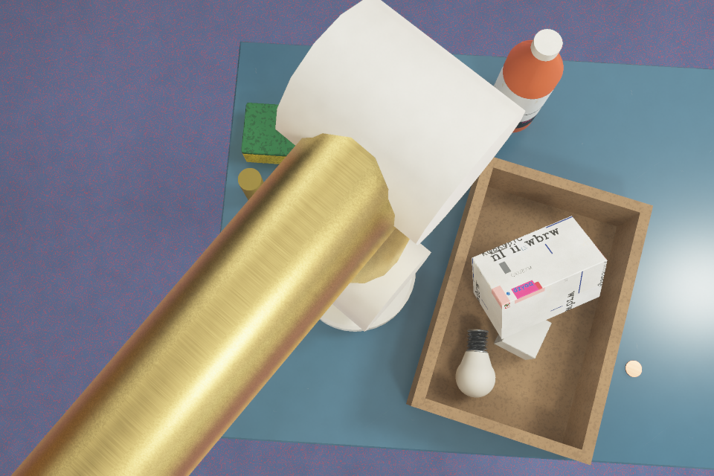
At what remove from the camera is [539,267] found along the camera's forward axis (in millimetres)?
735

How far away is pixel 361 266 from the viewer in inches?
17.24

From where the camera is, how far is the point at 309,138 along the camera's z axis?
428 mm

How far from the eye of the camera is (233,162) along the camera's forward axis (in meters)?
0.882

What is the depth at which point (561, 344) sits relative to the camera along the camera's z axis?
32.76 inches

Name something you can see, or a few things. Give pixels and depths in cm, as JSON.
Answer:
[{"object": "coin", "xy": [633, 368], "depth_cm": 82.8}, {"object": "bottle", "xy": [532, 74], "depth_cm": 75.1}]

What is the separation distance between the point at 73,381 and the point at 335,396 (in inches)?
45.74

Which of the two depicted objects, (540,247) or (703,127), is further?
(703,127)

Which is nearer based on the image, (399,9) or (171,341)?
(171,341)

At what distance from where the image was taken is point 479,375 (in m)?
0.780

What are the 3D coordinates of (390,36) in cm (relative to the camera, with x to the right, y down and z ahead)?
(2.0, -12.1, 41.4)

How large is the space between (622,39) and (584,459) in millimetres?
1525

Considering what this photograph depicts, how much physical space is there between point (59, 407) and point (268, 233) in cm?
155.3

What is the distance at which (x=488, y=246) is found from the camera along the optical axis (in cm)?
85.7

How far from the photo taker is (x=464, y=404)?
0.817m

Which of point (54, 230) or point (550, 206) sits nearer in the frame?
point (550, 206)

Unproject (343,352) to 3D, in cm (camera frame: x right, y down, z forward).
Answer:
(-1.6, 13.9, 83.2)

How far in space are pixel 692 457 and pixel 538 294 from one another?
29.4 cm
